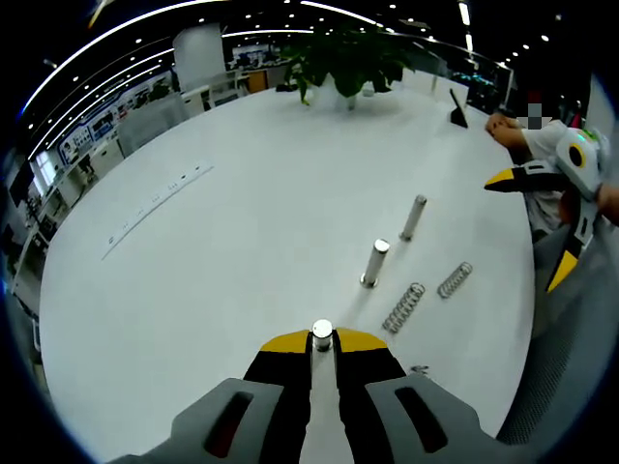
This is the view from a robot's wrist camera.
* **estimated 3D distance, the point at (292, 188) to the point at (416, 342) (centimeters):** 25.0
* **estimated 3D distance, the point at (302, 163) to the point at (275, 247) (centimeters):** 17.6
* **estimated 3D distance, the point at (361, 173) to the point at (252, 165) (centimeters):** 18.9
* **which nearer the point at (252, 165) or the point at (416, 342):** point at (416, 342)
